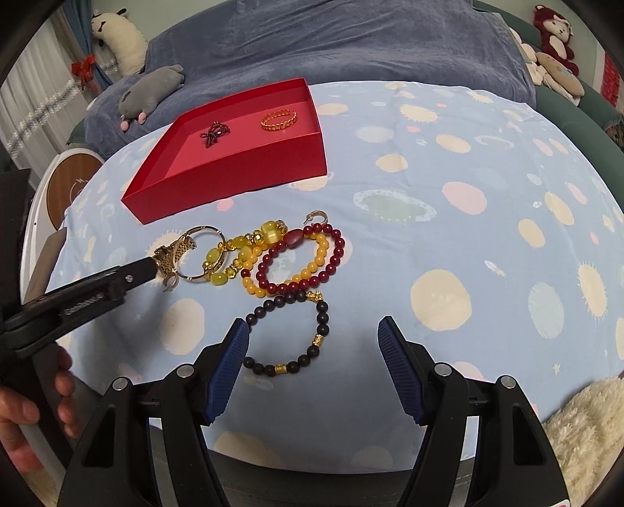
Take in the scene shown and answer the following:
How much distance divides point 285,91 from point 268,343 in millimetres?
396

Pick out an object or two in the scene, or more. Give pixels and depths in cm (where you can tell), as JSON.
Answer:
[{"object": "gold bracelet", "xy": [278, 118]}, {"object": "gold watch", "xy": [172, 252], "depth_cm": 20.6}, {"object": "pale blue spotted cloth", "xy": [467, 195], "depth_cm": 19.6}, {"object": "red bead bracelet", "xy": [304, 261]}, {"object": "red tray", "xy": [234, 171], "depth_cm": 21.5}, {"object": "dark red chain", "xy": [214, 130]}]

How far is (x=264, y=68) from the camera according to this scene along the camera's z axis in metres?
0.76

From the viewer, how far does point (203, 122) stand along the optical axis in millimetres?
362

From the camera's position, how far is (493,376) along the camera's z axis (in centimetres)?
11.3

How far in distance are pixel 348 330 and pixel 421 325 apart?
0.05 metres

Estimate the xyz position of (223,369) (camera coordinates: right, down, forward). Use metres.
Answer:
(-0.034, 0.040, 0.080)

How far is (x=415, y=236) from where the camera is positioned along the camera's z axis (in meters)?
0.18

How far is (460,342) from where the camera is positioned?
132 millimetres

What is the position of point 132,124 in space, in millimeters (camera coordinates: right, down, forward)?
(-901, -686, 805)

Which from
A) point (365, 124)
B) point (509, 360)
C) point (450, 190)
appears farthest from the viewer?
point (365, 124)

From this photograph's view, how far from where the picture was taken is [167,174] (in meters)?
0.31

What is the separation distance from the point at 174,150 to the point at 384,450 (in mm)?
467

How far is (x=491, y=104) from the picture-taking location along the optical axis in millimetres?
315

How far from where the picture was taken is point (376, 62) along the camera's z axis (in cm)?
65.9

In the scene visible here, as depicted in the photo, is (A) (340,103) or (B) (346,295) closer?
(B) (346,295)

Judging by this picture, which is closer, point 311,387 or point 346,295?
point 311,387

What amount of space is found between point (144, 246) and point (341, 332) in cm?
23.8
